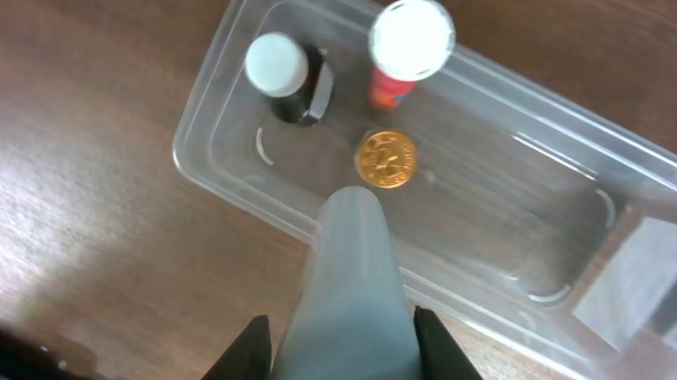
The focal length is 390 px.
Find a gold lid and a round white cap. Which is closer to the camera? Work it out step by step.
Gold lid: at (386, 154), depth ≈ 25.7 cm
Round white cap: at (276, 60), depth ≈ 19.9 cm
Comparison: 19.9 < 25.7
Answer: round white cap
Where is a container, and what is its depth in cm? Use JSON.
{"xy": [540, 207], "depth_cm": 30.6}
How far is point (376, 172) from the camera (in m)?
0.26
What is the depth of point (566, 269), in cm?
31.0
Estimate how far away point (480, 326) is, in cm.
32.3
